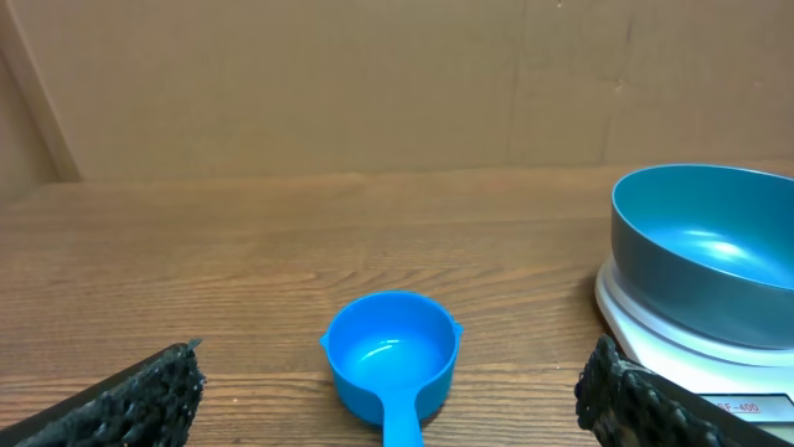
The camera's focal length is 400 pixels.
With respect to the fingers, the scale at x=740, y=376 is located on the right.
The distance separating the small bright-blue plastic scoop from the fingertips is 21.7 centimetres.
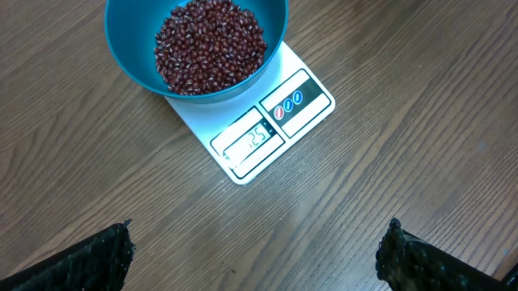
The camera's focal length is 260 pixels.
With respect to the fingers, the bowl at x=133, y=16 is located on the left.
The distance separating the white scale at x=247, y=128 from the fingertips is 21.2 centimetres.
